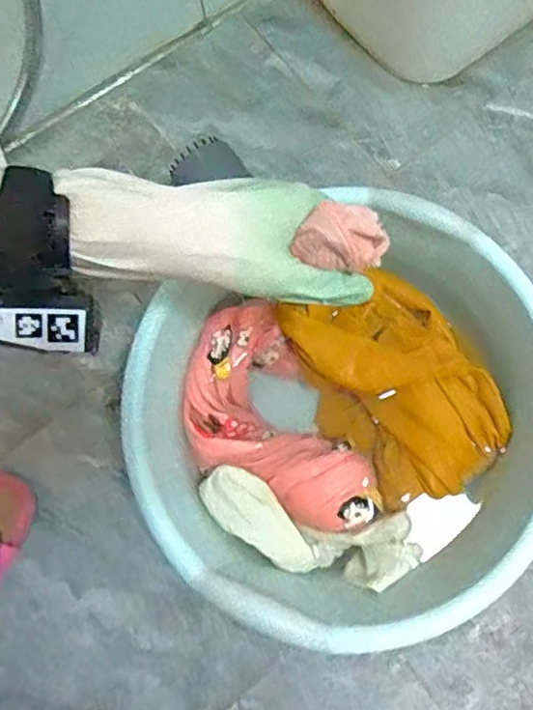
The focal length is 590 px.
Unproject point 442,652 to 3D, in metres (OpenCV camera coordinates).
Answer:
(0.160, 0.263, 0.549)

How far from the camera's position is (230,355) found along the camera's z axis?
534 mm

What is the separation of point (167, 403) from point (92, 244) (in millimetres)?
212

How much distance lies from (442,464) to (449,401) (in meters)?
0.054

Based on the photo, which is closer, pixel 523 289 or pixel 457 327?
pixel 523 289

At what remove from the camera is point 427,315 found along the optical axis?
52.5 cm

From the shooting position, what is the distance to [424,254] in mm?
501

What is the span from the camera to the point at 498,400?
497 millimetres

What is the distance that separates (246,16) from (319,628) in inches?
25.70

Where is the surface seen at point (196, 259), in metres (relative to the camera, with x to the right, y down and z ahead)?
(-0.036, -0.052, 0.315)

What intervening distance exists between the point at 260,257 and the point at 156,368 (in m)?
0.187

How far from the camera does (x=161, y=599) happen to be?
1.902 feet

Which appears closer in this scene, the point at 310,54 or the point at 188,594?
the point at 188,594

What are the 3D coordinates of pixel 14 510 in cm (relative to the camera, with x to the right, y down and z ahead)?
(-22.9, 13.9, 59.6)

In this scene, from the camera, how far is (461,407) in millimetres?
499

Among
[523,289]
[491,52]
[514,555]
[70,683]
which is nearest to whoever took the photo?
[514,555]

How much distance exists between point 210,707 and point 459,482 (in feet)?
0.951

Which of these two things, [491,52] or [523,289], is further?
[491,52]

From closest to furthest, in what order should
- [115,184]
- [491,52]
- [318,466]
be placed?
[115,184] < [318,466] < [491,52]

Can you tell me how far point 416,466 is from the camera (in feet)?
1.688

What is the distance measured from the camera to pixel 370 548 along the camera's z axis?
0.500 meters

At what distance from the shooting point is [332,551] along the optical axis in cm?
52.2

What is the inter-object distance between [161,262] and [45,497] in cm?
37.0
